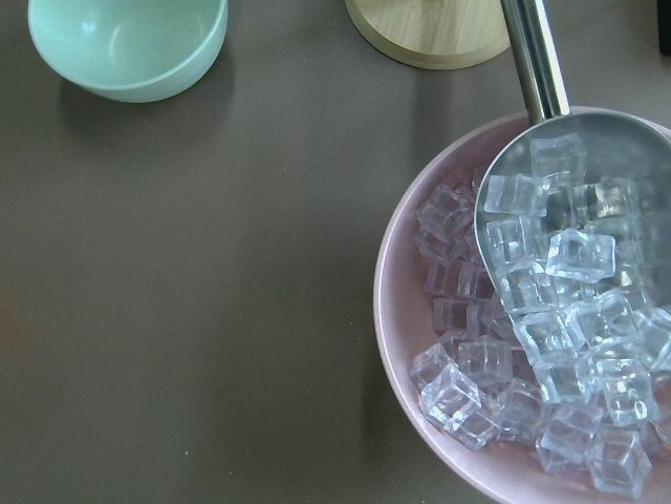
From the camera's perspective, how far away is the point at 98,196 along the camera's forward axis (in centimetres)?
35.6

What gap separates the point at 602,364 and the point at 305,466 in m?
0.19

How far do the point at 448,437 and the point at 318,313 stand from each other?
4.73 inches

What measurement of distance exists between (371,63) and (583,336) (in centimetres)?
24.4

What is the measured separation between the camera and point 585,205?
0.25 metres

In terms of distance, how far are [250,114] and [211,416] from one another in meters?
0.22

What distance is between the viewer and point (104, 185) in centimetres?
35.8

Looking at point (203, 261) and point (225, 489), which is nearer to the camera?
point (225, 489)

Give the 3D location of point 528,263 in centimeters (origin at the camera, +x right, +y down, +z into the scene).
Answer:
(9.6, 0.6, 24.3)

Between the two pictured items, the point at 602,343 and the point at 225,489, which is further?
the point at 225,489

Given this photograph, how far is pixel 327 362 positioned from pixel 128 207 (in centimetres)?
18.3

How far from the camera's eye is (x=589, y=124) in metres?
0.24

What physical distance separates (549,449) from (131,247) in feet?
0.96

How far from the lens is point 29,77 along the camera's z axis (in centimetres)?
38.0

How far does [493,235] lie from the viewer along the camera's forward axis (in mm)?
246

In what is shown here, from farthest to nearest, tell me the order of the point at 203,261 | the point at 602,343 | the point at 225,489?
the point at 203,261 → the point at 225,489 → the point at 602,343

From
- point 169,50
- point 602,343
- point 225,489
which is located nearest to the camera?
point 602,343

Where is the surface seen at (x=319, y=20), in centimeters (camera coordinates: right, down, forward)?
(-1.4, -17.8, 37.6)

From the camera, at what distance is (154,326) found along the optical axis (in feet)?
1.10

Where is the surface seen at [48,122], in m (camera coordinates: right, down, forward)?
(-0.221, -0.098, 0.371)

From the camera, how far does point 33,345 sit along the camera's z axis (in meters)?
0.34

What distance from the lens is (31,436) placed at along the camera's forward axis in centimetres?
32.5
